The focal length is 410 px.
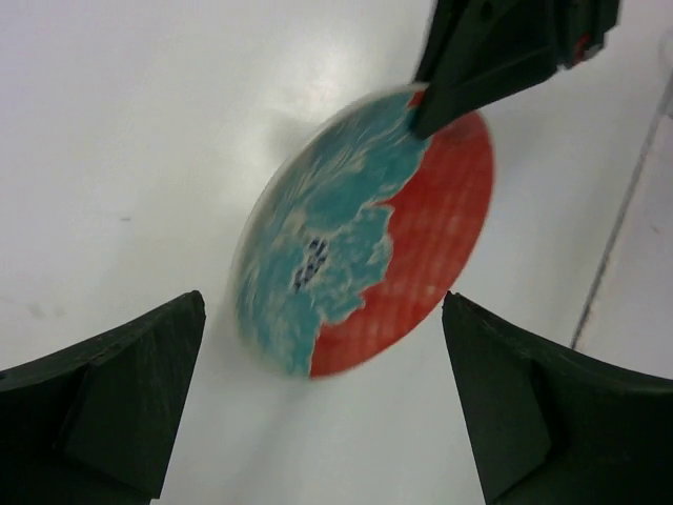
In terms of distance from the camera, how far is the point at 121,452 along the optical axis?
9.5 centimetres

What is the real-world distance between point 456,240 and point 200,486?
0.301 m

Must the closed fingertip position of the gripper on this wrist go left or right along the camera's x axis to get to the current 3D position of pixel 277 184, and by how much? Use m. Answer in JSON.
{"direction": "left", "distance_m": 0.021}

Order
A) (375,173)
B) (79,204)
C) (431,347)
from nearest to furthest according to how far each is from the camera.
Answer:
1. (375,173)
2. (79,204)
3. (431,347)

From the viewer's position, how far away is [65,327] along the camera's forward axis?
0.332m

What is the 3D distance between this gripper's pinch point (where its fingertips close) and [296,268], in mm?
85

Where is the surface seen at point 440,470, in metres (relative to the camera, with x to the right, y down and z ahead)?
(0.098, 0.214, 0.402)

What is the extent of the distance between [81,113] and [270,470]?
1.131ft

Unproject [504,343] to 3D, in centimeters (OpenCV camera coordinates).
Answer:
(3.8, 2.1, 9.6)

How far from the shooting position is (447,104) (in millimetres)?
204

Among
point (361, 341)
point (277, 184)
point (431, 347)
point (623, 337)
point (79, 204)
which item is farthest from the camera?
point (623, 337)

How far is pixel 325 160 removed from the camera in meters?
0.195

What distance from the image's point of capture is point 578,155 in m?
0.431

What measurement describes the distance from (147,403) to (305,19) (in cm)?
36.3

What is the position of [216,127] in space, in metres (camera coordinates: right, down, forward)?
(-0.107, -0.107, 0.354)

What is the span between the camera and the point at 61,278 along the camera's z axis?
0.331 metres

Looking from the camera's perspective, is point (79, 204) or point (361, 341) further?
point (79, 204)

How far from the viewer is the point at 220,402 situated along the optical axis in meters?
0.353

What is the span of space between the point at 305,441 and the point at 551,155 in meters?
0.374

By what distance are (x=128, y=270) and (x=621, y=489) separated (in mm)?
356

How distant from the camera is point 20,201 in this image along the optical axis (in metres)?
0.324

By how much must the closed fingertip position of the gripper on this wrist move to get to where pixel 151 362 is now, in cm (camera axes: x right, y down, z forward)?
(-4.4, 1.1, -4.0)

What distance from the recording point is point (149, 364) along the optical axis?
0.355 ft

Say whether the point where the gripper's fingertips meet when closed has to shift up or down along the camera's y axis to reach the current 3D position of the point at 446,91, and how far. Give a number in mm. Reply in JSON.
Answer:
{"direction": "up", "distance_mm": 96}

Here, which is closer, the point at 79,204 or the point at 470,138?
the point at 470,138

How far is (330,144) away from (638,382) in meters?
0.151

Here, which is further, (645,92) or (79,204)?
(645,92)
